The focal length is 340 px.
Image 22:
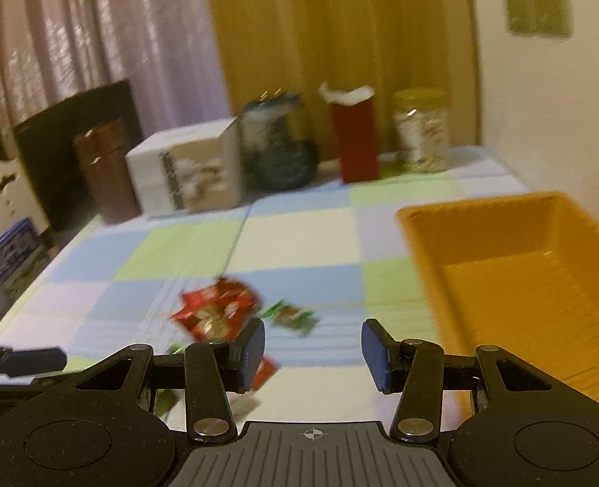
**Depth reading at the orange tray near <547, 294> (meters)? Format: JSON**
{"value_m": 0.283}

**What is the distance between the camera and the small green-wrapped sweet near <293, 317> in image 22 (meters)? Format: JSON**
{"value_m": 0.321}

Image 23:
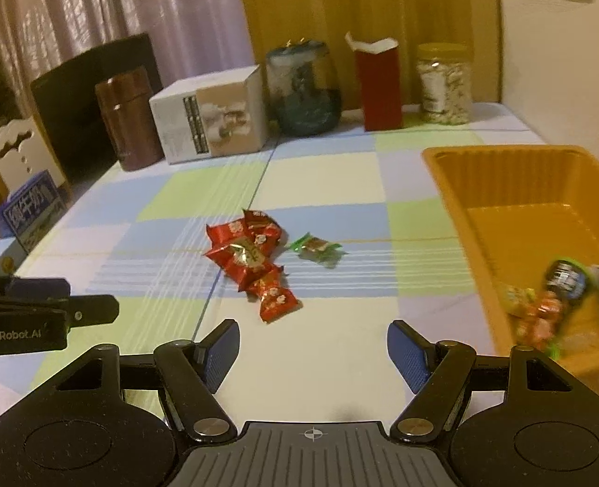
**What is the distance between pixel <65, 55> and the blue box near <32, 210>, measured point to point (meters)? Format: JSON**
{"value_m": 1.165}

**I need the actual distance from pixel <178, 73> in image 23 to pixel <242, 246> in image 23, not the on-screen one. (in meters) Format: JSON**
{"value_m": 1.476}

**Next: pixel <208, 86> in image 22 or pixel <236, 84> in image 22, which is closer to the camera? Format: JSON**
{"value": "pixel <236, 84> in image 22"}

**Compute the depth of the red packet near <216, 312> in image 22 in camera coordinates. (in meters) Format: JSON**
{"value_m": 0.316}

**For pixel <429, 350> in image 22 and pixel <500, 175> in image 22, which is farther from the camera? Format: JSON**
{"value": "pixel <500, 175> in image 22"}

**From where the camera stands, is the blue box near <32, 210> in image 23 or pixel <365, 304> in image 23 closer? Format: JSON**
{"value": "pixel <365, 304> in image 23"}

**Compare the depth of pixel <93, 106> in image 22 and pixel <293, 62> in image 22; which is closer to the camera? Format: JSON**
{"value": "pixel <293, 62> in image 22"}

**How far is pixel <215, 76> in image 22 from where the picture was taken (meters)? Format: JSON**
{"value_m": 1.385}

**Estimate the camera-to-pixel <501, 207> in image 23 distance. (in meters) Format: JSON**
{"value_m": 0.342}

